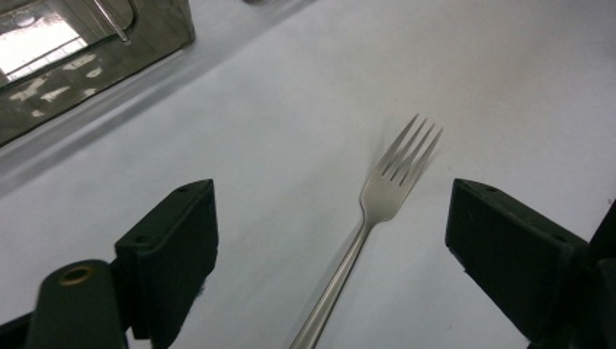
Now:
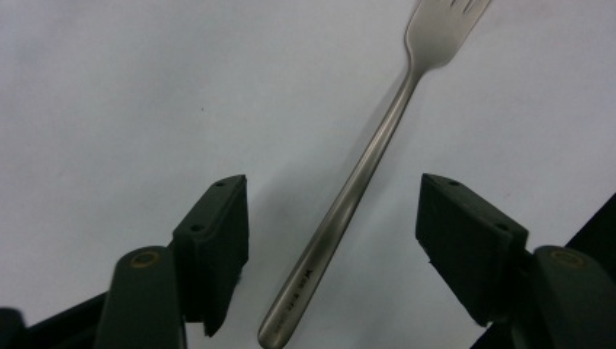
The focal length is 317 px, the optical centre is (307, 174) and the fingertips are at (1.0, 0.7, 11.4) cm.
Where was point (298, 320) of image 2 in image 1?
out of view
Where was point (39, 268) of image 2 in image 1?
out of view
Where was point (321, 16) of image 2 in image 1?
[300, 181]
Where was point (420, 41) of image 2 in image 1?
[371, 202]
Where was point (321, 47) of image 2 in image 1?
[299, 201]
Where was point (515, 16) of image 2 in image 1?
[436, 189]
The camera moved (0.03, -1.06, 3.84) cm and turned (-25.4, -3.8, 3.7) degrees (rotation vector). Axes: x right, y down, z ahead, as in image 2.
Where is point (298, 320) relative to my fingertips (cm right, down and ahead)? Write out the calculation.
Same point in image 1: out of view, so can't triangulate
Estimated depth ≈ 13.2 cm
Right of the camera = (x - centre x) × depth / focal length = (298 - 307) × 13.2 / 317 = -0.4 cm
Down from the camera = (y - centre y) × depth / focal length = (320 - 174) × 13.2 / 317 = 6.1 cm
From the fingertips = (right, down, depth) - fingertips = (-0.4, 6.1, 13.2) - (1.0, 0.7, 11.4) = (-1.4, 5.4, 1.8) cm
If I closed now, would that point be between the fingertips? no
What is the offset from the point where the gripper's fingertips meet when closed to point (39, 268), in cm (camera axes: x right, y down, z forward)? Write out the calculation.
Same point in image 1: out of view, so can't triangulate
Estimated depth ≈ 12.5 cm
Right of the camera = (x - centre x) × depth / focal length = (39 - 307) × 12.5 / 317 = -10.6 cm
Down from the camera = (y - centre y) × depth / focal length = (268 - 174) × 12.5 / 317 = 3.7 cm
From the fingertips = (right, down, depth) - fingertips = (-10.6, 3.7, 12.5) - (1.0, 0.7, 11.4) = (-11.6, 3.0, 1.1) cm
If I closed now, would that point be between the fingertips? no
